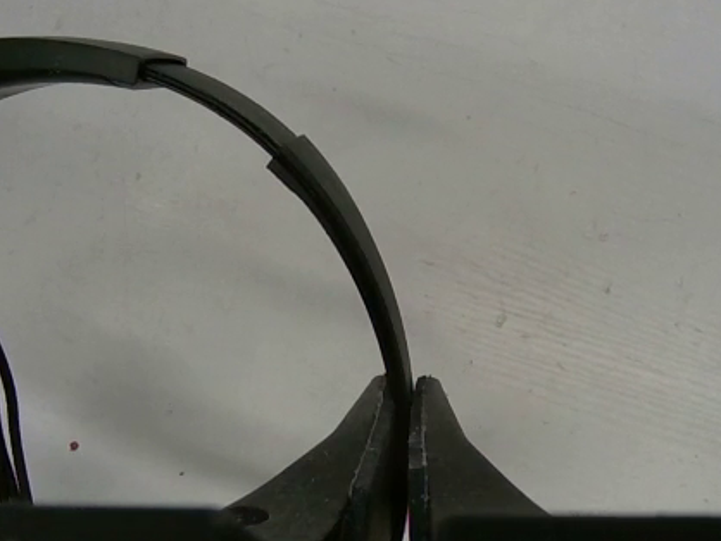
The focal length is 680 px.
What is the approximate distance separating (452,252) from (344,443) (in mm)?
199

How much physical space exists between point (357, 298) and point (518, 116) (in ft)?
0.352

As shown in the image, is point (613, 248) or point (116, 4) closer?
point (613, 248)

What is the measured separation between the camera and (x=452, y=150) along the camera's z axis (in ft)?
0.990

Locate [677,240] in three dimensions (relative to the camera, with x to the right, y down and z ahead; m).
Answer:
(0.134, -0.013, 0.275)

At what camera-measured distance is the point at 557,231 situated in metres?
0.286

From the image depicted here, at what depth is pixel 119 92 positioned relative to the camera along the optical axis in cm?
34.1

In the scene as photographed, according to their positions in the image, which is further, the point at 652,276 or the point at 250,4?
the point at 250,4

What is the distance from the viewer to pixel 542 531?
3.2cm

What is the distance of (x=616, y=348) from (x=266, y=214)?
16.5 cm

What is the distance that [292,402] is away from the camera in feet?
0.977

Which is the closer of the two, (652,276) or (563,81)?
(652,276)

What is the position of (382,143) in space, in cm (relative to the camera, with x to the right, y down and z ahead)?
(1.0, -5.7, 30.9)

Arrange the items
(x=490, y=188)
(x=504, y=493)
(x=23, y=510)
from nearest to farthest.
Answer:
(x=23, y=510), (x=504, y=493), (x=490, y=188)

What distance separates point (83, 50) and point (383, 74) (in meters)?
0.210

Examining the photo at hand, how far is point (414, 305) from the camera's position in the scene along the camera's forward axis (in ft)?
0.964

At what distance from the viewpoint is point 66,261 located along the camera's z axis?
33.2cm

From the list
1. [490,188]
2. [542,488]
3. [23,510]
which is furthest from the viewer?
[490,188]

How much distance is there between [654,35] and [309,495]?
11.07 inches

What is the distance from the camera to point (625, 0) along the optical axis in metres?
0.296

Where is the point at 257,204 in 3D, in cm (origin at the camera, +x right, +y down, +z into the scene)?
(-4.6, -3.0, 31.7)

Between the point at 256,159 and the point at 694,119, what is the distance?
0.195m

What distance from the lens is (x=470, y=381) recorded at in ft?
0.929
